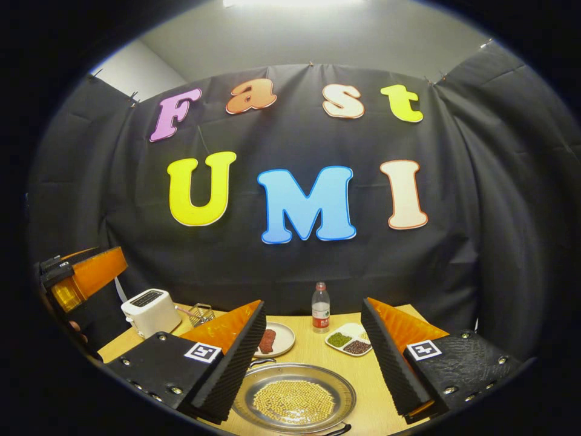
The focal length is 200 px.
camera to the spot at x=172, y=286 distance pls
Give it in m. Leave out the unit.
0.704

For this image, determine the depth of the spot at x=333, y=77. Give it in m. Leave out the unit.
0.677

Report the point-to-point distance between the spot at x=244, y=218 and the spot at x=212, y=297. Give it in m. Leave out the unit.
0.414

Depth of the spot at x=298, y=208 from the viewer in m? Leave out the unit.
0.690

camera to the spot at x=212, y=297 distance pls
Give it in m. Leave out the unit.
0.720

